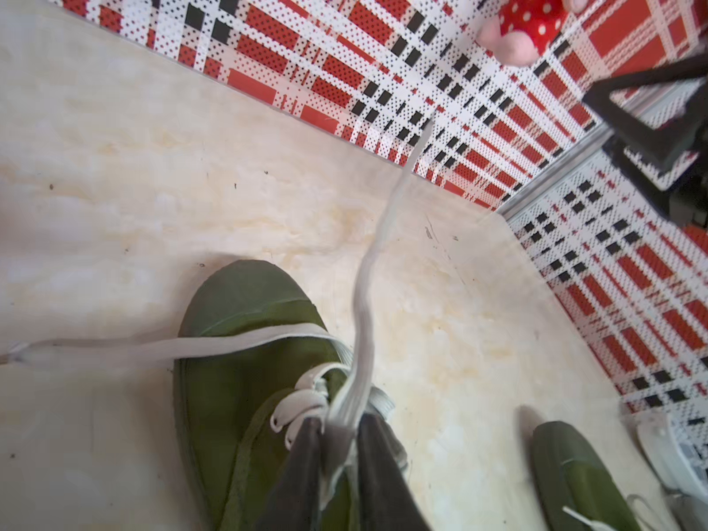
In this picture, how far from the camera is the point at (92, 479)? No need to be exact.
About 127 mm from the camera.
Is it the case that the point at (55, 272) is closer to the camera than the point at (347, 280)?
Yes
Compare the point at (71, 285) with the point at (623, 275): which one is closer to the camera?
Looks like the point at (71, 285).
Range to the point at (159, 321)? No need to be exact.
I'd estimate 176 mm.
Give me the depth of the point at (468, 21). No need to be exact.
About 437 mm.
